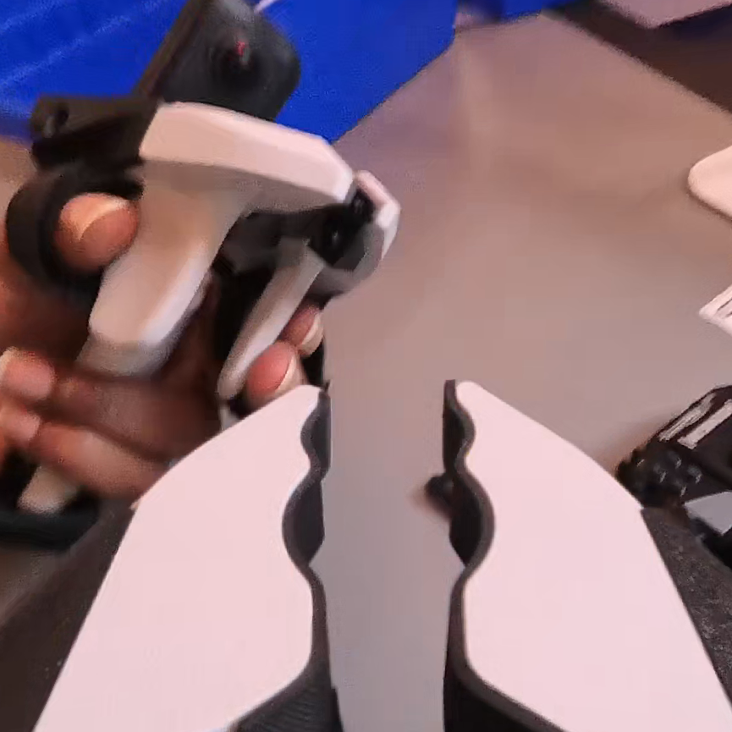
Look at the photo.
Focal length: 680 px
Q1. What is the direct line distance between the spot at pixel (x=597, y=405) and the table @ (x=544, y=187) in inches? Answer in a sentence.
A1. The vector from the spot at pixel (x=597, y=405) to the table @ (x=544, y=187) has a length of 6.7 inches.

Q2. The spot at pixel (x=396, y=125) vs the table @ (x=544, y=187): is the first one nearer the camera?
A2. no

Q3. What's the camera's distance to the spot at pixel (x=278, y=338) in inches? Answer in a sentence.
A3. The spot at pixel (x=278, y=338) sits 7.0 inches from the camera.

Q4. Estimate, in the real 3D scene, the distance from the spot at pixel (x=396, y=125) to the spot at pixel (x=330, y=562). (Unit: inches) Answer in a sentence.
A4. A straight line from the spot at pixel (x=396, y=125) to the spot at pixel (x=330, y=562) would be 13.1 inches long.

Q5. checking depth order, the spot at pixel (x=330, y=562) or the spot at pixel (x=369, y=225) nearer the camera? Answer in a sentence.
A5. In the depth comparison of the spot at pixel (x=330, y=562) and the spot at pixel (x=369, y=225), the closer one is the spot at pixel (x=369, y=225).

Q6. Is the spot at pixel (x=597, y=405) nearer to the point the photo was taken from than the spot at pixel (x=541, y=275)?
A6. yes

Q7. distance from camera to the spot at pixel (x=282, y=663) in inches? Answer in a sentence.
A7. Seen from the camera, the spot at pixel (x=282, y=663) lies at a depth of 2.8 inches.

